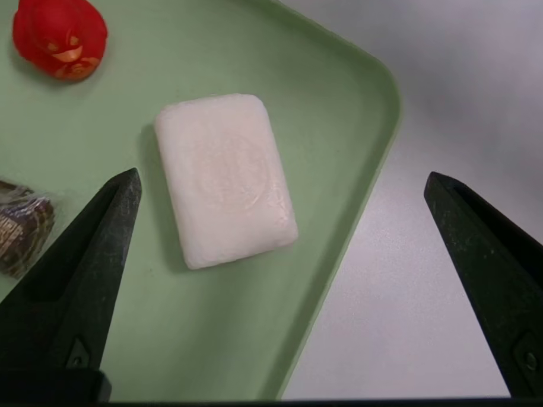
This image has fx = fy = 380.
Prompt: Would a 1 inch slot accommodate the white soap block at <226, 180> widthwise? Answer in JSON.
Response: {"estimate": false}

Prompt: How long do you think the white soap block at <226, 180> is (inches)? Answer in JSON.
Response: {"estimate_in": 3.3}

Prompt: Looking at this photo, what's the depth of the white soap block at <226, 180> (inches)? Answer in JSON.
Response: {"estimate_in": 7.4}

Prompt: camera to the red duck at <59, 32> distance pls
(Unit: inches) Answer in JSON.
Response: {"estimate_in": 7.0}

